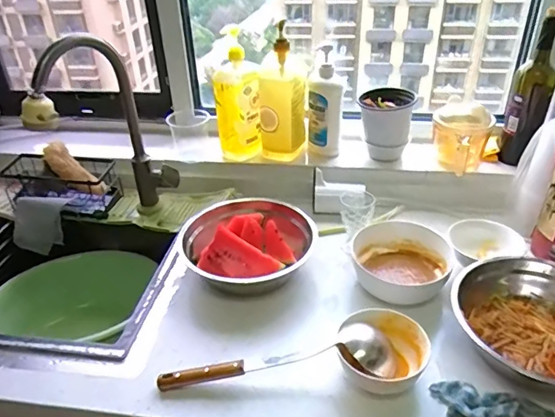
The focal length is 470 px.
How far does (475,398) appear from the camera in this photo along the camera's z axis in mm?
628

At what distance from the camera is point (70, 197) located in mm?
1007

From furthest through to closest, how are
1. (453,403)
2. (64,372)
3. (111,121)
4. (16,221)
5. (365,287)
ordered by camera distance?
(111,121), (16,221), (365,287), (64,372), (453,403)

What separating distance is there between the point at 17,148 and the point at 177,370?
806 millimetres

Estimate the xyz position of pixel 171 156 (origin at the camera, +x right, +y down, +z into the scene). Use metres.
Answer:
(-0.260, -0.126, 1.161)

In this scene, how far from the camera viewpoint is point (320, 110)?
1050 mm

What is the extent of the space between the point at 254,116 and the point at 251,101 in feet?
0.115

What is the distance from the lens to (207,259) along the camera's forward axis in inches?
33.55

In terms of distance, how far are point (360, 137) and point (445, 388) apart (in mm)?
608

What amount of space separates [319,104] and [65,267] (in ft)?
2.237

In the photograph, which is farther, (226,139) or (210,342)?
(226,139)

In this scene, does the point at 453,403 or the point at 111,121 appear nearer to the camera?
the point at 453,403

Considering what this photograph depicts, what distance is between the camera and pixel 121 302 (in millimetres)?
1122

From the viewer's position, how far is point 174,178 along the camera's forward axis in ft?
3.379

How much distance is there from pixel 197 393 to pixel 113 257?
546mm

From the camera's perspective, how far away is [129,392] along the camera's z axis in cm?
68.6

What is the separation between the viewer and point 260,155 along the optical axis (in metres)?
1.122

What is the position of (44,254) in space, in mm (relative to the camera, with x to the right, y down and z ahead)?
(-516, 101, 1049)

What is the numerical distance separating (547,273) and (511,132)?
1.325 feet

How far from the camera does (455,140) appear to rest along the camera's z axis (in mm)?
986

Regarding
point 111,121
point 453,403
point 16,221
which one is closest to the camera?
point 453,403

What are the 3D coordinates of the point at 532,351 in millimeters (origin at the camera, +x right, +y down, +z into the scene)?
(383, 215, 712)

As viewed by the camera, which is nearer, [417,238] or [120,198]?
[417,238]
